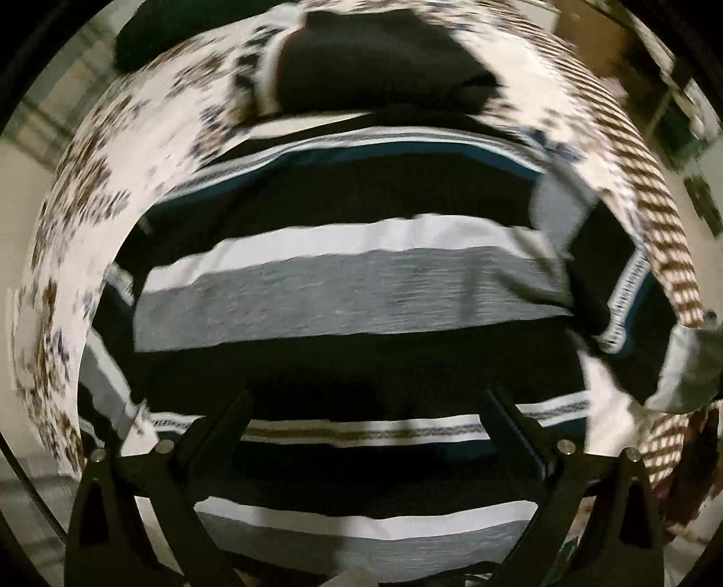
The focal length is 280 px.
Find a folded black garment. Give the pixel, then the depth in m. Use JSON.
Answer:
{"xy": [374, 67], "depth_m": 0.203}

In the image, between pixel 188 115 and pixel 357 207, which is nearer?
pixel 357 207

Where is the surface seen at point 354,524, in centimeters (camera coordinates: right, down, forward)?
(-0.6, 19.2, 18.6)

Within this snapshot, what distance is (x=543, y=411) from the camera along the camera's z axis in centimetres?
16.9

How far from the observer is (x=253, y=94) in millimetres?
221

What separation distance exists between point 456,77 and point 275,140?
20.4cm

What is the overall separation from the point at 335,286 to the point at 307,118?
19.2 cm

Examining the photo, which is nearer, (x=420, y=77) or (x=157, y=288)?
(x=420, y=77)

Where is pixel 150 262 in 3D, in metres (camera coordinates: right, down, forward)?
(-0.253, -0.051, 0.257)

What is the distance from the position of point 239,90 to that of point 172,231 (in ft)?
0.580

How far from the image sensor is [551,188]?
20.6 cm

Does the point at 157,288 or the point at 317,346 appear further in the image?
the point at 157,288

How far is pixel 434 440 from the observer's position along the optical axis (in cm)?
18.4

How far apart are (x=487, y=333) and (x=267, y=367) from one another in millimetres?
178

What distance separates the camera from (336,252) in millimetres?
234

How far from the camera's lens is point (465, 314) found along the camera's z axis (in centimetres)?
20.2

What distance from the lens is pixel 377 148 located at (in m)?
0.236

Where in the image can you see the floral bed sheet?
(86,235)

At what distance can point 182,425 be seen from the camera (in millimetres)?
217
